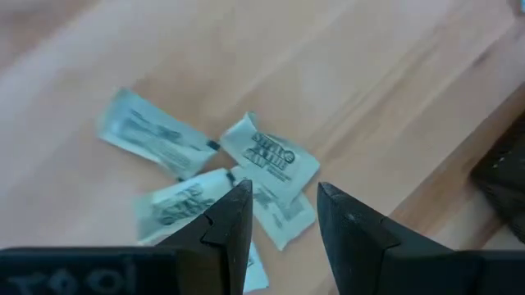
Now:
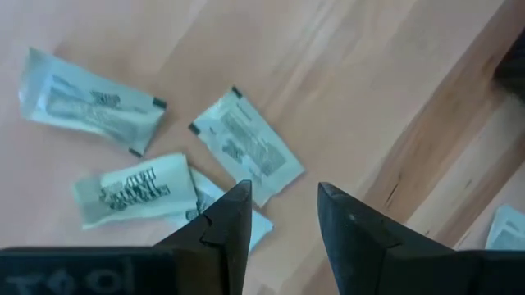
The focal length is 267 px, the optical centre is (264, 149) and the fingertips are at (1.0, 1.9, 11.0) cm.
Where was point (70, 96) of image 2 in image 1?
[142, 127]
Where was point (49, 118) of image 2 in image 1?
[118, 140]
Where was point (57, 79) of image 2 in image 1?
[135, 113]
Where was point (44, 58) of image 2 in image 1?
[128, 95]
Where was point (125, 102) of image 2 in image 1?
[185, 139]
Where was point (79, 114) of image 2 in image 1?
[143, 142]
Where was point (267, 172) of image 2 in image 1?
[288, 218]
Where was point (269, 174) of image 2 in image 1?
[289, 219]
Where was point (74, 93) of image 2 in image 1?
[146, 126]
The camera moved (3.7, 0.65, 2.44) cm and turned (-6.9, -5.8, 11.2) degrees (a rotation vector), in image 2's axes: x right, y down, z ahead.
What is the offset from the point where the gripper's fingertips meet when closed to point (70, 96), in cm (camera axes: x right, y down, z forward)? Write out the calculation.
Same point in image 1: (142, 127)
Lens distortion: small
Corrected for the turn = (142, 127) rotated by (6.9, 5.8, -11.2) degrees = (167, 117)
Parallax in x = 167 − 70 = 97 px
Pixels from centre = 167 − 264 = -97 px
Depth = (focal length × move right − pixels from centre × move ahead) / parallax = (267 × 3.7 − (-97) × 2.44) / 97 = (987.9 − (-236.68)) / 97 = 1224.58 / 97 = 12.6 cm
Right of the camera ≈ -9.3 cm
Down from the camera ≈ -2.6 cm
From the fingertips = (right, down, depth) − fingertips = (-9.3, -2.6, 12.6) − (1.0, 1.9, 11.0) = (-10.3, -4.5, 1.6) cm
Between the fingers? no
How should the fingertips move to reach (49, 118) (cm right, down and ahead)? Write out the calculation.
Same point in image 1: (118, 140)
Lens distortion: small
Corrected for the turn = (118, 140) rotated by (6.9, 5.8, -11.2) degrees = (149, 134)
Parallax in x = 149 − 49 = 100 px
Pixels from centre = 149 − 264 = -115 px
Depth = (focal length × move right − pixels from centre × move ahead) / parallax = (267 × 3.7 − (-115) × 2.44) / 100 = (987.9 − (-280.6)) / 100 = 1268.5 / 100 = 12.7 cm
Right of the camera ≈ -10.4 cm
Down from the camera ≈ -1.5 cm
From the fingertips = (right, down, depth) − fingertips = (-10.4, -1.5, 12.7) − (1.0, 1.9, 11.0) = (-11.4, -3.4, 1.7) cm
Between the fingers? no
